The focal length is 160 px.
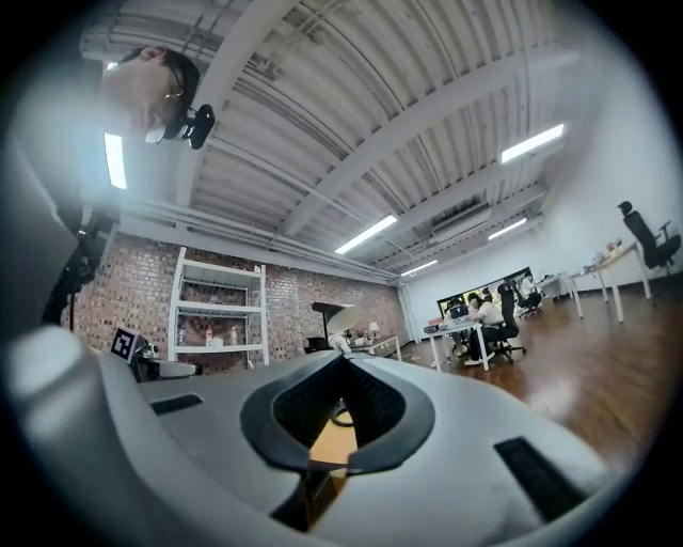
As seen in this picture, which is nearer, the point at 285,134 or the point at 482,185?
the point at 285,134

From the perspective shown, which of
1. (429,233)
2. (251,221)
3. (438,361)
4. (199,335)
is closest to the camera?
(199,335)

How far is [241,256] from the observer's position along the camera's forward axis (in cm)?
248.0

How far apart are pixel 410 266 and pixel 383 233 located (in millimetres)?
2654

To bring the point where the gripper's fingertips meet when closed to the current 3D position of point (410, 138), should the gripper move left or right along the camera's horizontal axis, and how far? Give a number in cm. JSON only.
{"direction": "right", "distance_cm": 73.9}

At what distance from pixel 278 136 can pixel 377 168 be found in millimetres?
1358

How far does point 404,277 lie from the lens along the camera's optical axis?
227.99 inches

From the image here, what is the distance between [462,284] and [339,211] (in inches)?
183.76

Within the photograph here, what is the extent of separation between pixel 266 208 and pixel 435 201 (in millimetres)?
3044

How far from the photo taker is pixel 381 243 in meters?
4.023

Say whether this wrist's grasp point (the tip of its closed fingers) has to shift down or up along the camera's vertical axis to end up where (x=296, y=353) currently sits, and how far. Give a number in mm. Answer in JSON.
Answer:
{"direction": "down", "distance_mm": 1350}

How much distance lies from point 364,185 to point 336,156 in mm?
668

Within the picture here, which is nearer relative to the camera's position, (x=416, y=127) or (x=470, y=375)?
(x=416, y=127)

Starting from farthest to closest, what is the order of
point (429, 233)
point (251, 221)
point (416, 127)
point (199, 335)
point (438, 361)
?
point (429, 233)
point (251, 221)
point (438, 361)
point (199, 335)
point (416, 127)

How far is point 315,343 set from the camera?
2040mm

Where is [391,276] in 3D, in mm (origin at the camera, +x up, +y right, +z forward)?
(-224, 1707, 5506)

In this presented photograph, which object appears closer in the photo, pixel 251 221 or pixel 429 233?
pixel 251 221

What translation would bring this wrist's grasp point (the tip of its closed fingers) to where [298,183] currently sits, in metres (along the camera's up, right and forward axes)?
(1.006, -0.477, 1.520)

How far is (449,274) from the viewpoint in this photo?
491.4 centimetres

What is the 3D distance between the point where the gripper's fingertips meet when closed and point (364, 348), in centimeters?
272.3

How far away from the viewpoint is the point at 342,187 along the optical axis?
1976 mm

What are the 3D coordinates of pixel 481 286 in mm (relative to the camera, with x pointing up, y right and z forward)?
(-540, 4399, 4155)

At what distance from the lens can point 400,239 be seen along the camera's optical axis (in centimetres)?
408.2

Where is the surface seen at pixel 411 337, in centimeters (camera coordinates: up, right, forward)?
(-249.1, 255.7, 546.5)

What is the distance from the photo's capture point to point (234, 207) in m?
2.203

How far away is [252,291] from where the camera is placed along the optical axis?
2396 millimetres

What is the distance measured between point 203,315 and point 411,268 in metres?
5.734
